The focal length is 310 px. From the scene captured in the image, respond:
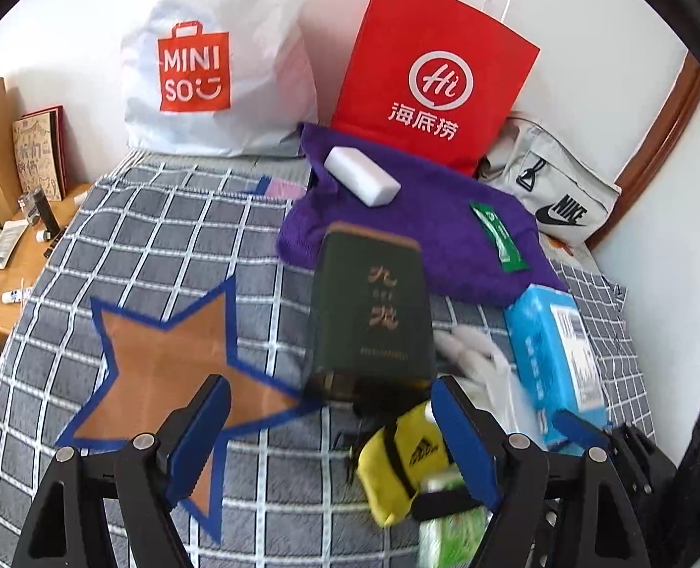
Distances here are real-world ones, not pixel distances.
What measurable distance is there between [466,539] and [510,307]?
23.8cm

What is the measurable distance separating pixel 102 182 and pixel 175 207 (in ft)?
0.363

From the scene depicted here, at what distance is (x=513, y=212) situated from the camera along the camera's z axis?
424 mm

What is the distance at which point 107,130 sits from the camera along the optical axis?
0.398m

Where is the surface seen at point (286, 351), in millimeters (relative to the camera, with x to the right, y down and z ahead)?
(-47, 50, 218)

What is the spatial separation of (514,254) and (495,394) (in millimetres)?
254

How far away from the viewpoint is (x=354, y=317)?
7.21 inches

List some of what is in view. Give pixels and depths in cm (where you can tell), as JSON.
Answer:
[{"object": "green tissue pack", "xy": [450, 529], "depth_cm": 14.4}, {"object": "blue wipes pack", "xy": [554, 346], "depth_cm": 23.6}, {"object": "white Miniso bag", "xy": [217, 69], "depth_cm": 21.7}, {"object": "wooden side table", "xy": [4, 272]}, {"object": "grey Nike bag", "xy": [554, 192], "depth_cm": 41.5}, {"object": "dark green box", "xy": [371, 311], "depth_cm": 18.9}]

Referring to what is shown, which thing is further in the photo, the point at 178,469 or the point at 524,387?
the point at 524,387

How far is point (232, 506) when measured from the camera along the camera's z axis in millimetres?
142

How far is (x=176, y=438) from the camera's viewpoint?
6.6 cm

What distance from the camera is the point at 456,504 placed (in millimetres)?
149

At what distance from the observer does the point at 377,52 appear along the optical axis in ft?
0.940

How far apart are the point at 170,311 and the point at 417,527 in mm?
249

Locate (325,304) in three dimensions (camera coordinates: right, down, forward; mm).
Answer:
(-15, 13, 187)

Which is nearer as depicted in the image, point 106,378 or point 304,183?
point 106,378

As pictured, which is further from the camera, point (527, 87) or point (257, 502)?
point (527, 87)

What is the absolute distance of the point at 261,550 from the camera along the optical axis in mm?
130
